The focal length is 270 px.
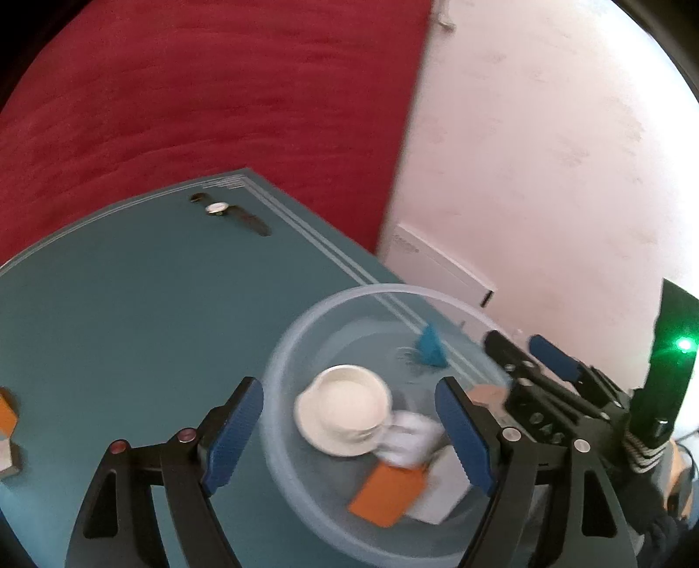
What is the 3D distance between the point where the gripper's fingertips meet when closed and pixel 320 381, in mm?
41

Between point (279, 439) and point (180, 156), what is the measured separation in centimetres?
52.3

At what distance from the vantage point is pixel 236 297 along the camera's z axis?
0.785 ft

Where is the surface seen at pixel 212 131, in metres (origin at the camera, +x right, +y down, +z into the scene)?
(-0.269, -0.340, 0.388)

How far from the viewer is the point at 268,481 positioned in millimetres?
137

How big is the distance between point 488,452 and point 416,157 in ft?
2.867

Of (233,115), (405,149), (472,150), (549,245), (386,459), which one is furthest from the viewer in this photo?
(405,149)

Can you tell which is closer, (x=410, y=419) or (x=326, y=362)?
(x=410, y=419)

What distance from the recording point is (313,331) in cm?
19.2

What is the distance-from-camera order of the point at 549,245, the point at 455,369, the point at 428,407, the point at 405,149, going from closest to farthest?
the point at 428,407 < the point at 455,369 < the point at 549,245 < the point at 405,149

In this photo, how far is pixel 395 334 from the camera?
0.243m

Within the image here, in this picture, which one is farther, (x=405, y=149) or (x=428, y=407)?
(x=405, y=149)

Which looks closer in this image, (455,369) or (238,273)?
(455,369)

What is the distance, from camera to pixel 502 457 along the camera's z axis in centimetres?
6.3

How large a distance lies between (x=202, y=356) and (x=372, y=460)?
15.0 cm

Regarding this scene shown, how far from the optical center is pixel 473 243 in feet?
2.358

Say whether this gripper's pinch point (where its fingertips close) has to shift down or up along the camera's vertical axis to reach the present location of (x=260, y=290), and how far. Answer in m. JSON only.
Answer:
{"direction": "up", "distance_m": 0.050}

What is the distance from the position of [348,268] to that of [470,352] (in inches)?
6.29

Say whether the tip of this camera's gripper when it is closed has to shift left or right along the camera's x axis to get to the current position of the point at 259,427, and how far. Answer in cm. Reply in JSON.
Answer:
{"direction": "left", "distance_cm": 6.1}

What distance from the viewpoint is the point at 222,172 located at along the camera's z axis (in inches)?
18.08

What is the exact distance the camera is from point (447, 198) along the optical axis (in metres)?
0.728

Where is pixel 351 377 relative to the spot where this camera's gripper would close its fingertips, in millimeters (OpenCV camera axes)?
(1, 13, 48)

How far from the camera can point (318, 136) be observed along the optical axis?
0.551 meters

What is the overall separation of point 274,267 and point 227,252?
6.3cm

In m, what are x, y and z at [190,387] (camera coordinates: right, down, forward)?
(-0.118, 0.060, 0.167)

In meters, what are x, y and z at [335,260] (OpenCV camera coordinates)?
(-0.018, -0.055, 0.311)

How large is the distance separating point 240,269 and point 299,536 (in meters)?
0.248
